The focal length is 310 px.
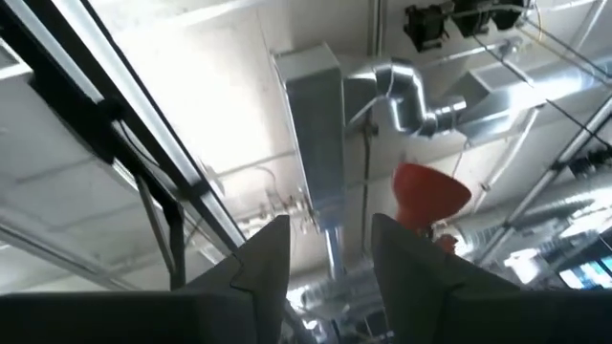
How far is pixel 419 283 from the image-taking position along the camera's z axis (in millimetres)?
71

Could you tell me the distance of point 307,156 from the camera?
1.374 metres

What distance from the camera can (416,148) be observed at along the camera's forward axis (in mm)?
1848

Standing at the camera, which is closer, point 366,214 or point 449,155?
point 449,155

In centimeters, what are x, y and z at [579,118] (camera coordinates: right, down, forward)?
(167.2, -33.5, 185.1)

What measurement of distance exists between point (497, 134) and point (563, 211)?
42.40 inches

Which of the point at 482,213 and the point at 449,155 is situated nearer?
the point at 449,155

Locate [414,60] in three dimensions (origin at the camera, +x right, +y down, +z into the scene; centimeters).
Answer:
(47.4, -48.4, 131.1)

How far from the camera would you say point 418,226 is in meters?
0.408

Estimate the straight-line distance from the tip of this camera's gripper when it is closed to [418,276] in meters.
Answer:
0.041

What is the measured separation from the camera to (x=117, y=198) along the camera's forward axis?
1.525 m

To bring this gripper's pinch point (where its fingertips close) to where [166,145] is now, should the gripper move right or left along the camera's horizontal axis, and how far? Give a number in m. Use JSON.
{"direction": "left", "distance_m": 0.397}

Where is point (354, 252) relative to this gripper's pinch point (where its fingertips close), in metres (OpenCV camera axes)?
(0.393, 0.598, 2.328)

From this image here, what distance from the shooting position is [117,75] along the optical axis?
2.223 feet

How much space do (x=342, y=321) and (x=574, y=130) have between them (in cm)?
213.2

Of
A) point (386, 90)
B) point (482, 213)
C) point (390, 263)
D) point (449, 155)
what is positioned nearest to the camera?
point (390, 263)

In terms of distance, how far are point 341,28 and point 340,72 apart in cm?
16.8

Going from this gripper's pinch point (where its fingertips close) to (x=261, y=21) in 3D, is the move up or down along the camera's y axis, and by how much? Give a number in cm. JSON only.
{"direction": "up", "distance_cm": 52.4}

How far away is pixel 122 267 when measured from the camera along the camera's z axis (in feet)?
6.154

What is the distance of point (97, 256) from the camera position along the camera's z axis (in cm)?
175.7

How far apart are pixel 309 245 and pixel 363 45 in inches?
56.27

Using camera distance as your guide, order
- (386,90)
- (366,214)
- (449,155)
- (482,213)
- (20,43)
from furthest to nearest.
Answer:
(482,213) > (366,214) > (449,155) > (386,90) > (20,43)

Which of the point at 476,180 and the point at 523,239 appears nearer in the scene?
the point at 476,180

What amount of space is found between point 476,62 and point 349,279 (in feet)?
5.450

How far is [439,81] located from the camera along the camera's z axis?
4.687 ft

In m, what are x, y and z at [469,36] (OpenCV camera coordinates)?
(0.693, -0.572, 1.274)

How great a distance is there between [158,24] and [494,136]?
76.48 inches
